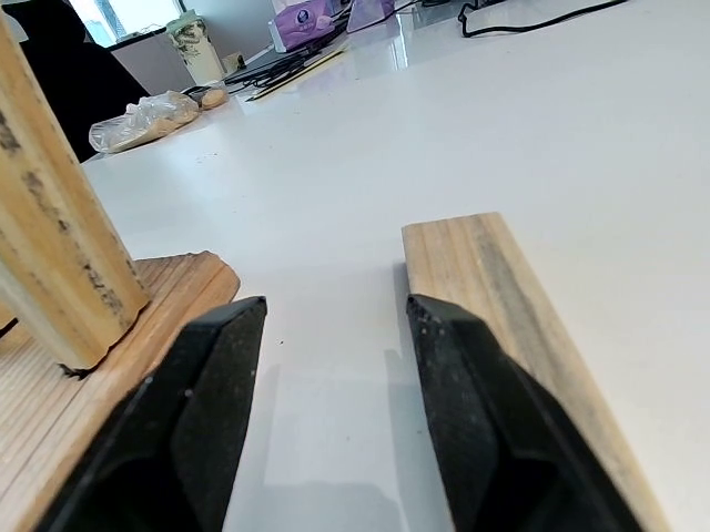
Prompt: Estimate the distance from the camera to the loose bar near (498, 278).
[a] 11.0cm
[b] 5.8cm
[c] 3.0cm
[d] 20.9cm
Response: [a]

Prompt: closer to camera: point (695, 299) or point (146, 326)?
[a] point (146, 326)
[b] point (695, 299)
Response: [b]

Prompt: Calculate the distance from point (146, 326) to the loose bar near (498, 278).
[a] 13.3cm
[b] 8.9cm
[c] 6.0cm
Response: [a]

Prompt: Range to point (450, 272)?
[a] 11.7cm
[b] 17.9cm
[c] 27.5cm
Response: [a]

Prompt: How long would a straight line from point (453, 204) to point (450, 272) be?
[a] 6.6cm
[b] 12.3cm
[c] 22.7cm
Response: [a]

